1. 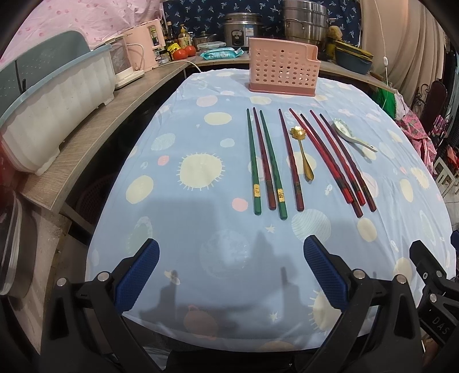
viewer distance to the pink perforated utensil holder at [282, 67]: 35.0 centimetres
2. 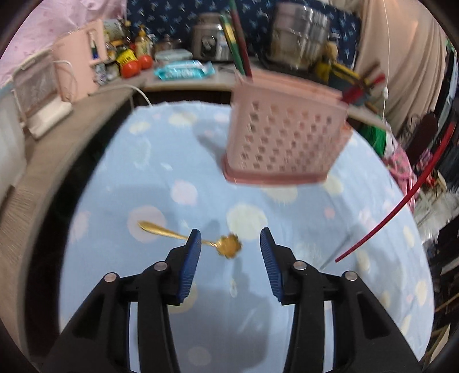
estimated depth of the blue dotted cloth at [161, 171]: 24.5 centimetres
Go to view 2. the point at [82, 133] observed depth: 23.7 centimetres
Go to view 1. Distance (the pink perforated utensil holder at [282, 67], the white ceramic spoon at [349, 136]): 23.1 centimetres
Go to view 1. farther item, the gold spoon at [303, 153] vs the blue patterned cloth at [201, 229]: the gold spoon
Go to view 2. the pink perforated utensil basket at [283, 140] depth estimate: 20.5 centimetres
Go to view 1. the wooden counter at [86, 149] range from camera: 24.0 centimetres
